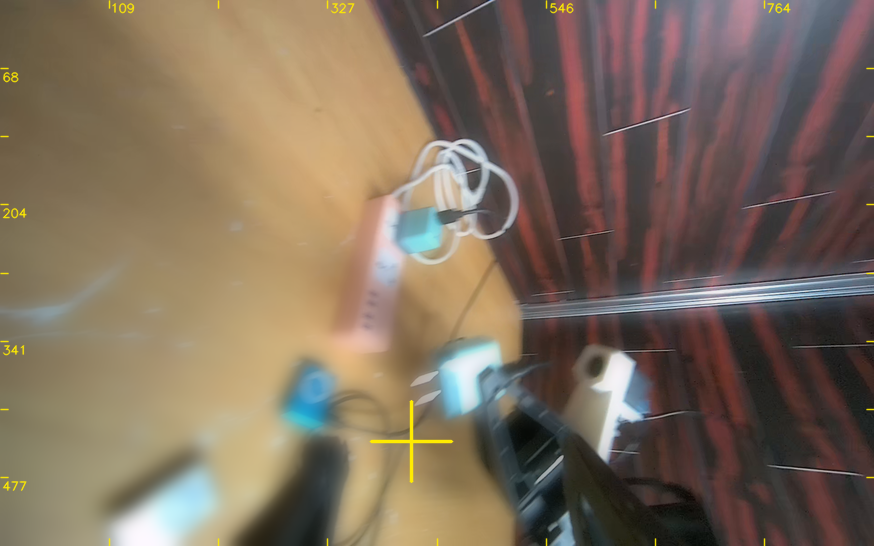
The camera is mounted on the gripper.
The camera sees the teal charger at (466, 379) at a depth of 193 mm.
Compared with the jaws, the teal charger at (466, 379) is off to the right.
